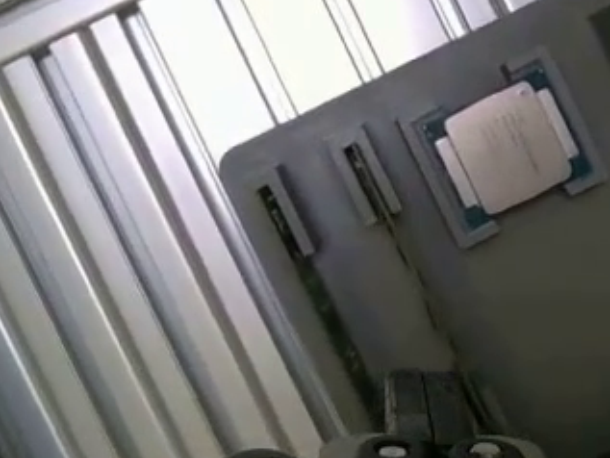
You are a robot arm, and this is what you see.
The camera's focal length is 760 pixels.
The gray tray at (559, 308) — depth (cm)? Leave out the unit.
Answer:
30.2
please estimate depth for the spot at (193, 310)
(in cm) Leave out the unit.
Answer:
31.9
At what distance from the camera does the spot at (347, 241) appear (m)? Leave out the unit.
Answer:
0.305
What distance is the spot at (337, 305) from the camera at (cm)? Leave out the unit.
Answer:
30.8
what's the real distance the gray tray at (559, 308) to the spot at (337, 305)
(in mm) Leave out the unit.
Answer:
89
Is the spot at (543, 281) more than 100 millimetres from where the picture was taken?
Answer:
Yes
